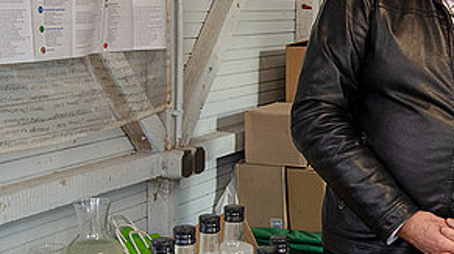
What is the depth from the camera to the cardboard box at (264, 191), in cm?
400.0
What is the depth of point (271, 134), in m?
3.996
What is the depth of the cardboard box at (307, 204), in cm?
391.8
